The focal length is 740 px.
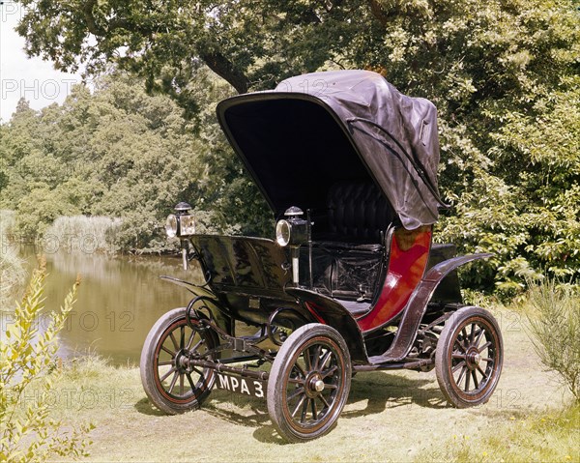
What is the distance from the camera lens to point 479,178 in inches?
512

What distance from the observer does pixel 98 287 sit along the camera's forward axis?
24.3m

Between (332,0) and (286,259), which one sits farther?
(332,0)

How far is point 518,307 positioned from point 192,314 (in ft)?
23.9

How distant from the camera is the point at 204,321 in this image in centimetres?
613

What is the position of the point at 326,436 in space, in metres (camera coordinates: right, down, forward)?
(0.26, 1.48, 5.36)

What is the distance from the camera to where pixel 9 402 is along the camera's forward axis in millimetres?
3742

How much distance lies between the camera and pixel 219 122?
6508 millimetres

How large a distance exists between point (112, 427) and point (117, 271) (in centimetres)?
2312

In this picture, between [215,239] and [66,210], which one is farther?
[66,210]

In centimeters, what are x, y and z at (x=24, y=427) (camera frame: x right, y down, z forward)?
(-116, 86, 323)

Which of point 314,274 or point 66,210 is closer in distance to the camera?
point 314,274

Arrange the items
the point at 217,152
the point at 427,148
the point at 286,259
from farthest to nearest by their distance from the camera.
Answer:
1. the point at 217,152
2. the point at 427,148
3. the point at 286,259

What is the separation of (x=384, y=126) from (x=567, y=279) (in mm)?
7524

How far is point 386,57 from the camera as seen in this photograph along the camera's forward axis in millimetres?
14367

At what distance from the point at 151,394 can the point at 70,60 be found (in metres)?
12.8

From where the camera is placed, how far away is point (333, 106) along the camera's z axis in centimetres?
559

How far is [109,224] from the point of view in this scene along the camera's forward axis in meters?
32.8

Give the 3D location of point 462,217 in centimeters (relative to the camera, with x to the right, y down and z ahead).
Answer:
(300, -24, 1290)

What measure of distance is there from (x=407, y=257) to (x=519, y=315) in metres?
5.68

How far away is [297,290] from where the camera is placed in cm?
531

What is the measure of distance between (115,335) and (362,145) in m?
13.3

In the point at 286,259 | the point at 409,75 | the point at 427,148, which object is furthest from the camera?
the point at 409,75
